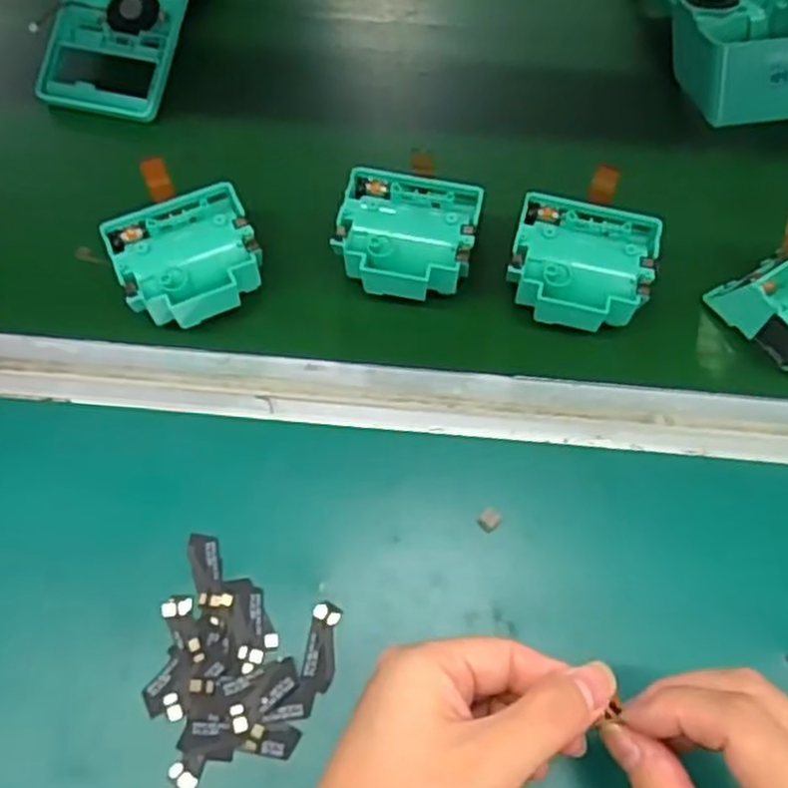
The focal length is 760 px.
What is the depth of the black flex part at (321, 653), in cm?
34.7
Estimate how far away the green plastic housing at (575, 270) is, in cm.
41.4
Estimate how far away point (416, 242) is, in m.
0.405
